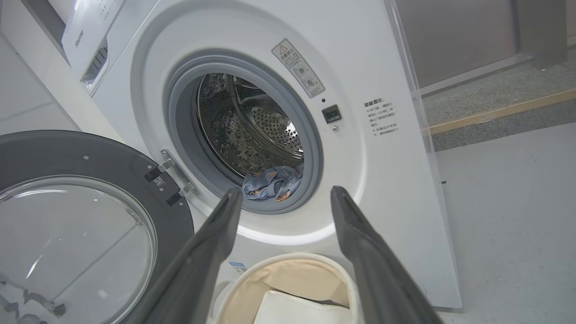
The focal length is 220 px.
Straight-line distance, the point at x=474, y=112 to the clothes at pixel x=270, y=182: 77 centimetres.
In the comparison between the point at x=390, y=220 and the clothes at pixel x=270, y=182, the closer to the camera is the point at x=390, y=220.
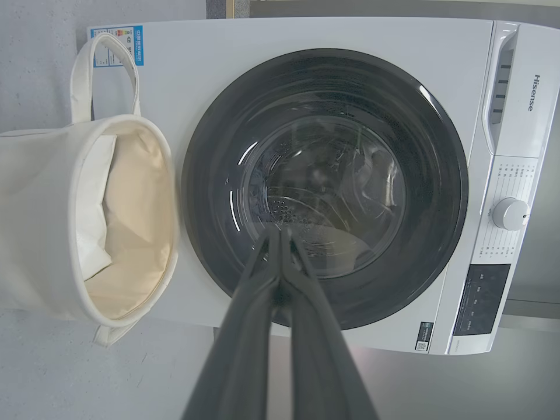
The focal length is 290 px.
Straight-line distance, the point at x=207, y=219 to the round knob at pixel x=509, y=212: 51 centimetres.
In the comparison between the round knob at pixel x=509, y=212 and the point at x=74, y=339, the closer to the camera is the round knob at pixel x=509, y=212.
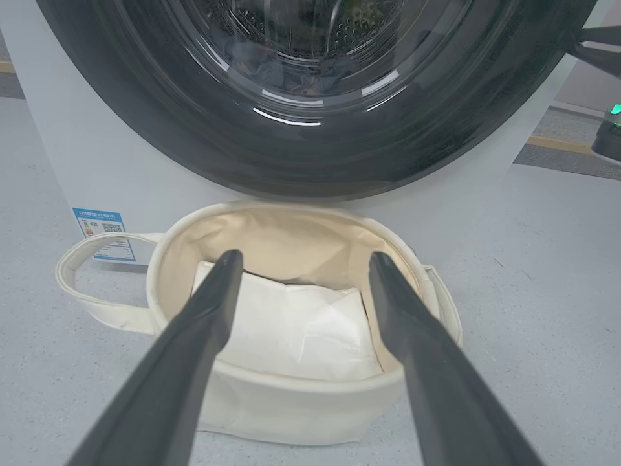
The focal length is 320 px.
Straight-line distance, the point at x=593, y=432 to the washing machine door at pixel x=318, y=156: 61 centimetres.
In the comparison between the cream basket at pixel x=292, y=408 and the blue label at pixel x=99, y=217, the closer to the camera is the cream basket.
